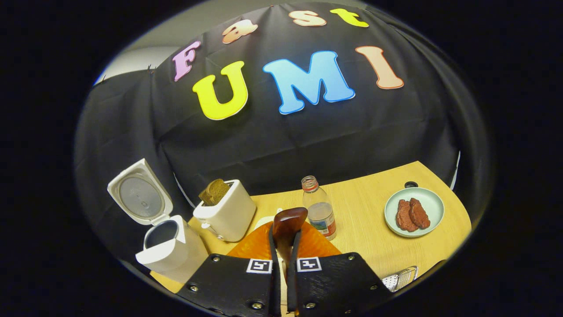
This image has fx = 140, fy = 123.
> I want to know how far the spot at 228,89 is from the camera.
That's 57.5 centimetres.
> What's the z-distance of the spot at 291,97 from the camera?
Maybe 56.0 centimetres.
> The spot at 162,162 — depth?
It's roughly 66.3 centimetres from the lens.
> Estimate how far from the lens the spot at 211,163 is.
Around 72.2 centimetres.
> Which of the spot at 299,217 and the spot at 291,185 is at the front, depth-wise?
The spot at 299,217 is nearer.
